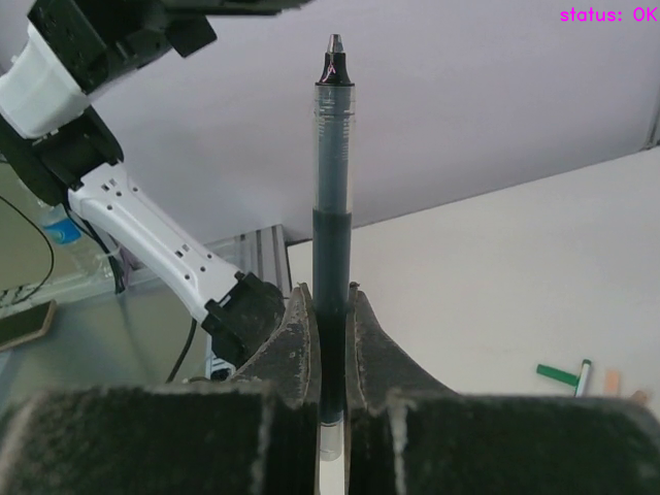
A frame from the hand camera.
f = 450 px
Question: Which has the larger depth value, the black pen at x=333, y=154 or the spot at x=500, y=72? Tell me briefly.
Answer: The spot at x=500, y=72, by depth.

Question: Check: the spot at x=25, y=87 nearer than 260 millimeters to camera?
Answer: No

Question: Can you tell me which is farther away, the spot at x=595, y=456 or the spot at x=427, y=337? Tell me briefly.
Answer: The spot at x=427, y=337 is further away.

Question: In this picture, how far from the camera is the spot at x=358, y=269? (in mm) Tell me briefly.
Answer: Maybe 699 millimeters.

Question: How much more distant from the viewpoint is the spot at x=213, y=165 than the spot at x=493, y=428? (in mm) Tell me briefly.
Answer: Roughly 706 millimeters.

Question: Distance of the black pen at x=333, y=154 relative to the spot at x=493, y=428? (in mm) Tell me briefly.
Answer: The distance is about 78 millimeters.

